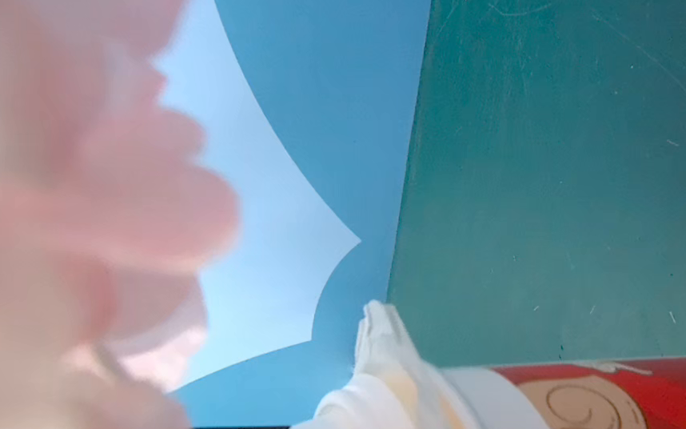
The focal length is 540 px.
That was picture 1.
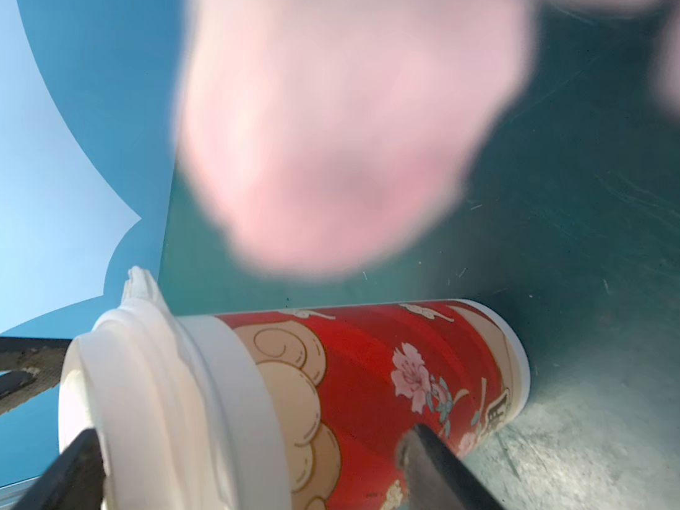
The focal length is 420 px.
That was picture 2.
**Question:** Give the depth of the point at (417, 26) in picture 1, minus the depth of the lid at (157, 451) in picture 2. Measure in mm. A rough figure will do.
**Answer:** 426 millimeters

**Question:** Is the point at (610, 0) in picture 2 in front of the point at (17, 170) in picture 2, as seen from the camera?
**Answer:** yes

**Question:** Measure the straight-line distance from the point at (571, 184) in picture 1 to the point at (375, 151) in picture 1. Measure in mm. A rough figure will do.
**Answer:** 275 millimeters

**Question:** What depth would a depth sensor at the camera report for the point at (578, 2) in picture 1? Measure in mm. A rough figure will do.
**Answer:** 304 millimeters

